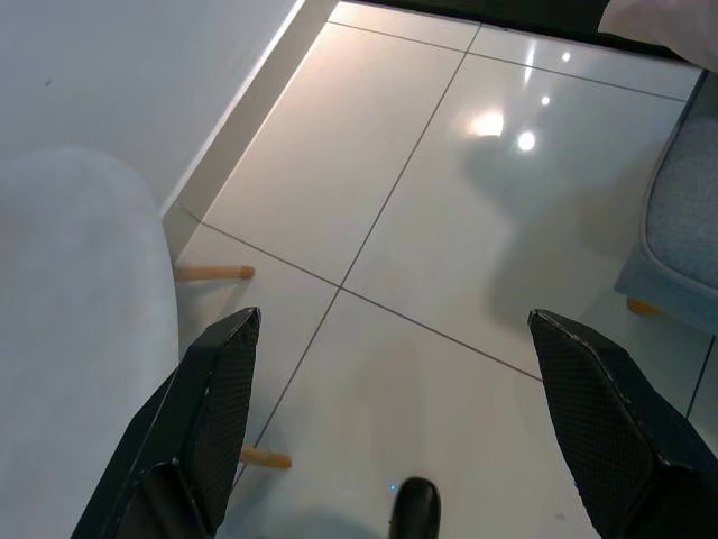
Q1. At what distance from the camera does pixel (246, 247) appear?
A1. Estimated at 99.8 cm.

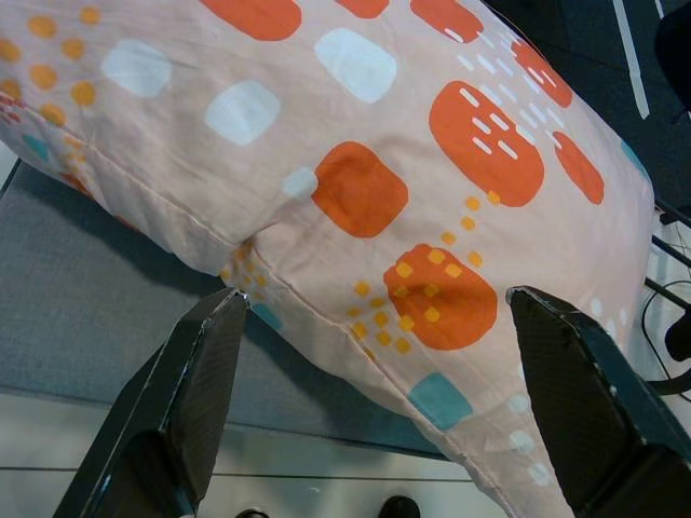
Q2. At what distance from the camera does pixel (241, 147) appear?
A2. Estimated at 27.8 cm.

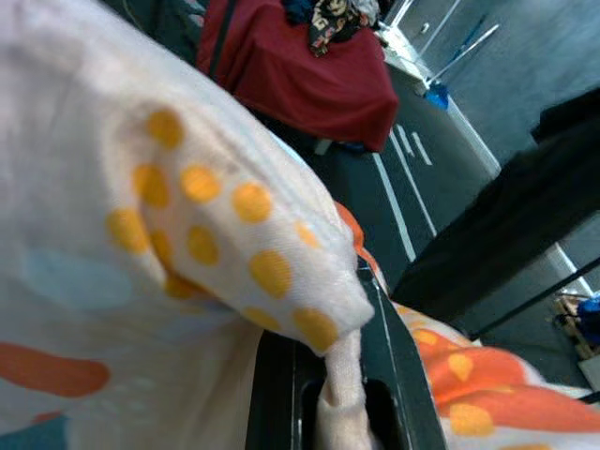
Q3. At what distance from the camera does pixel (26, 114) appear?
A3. Estimated at 6.2 cm.

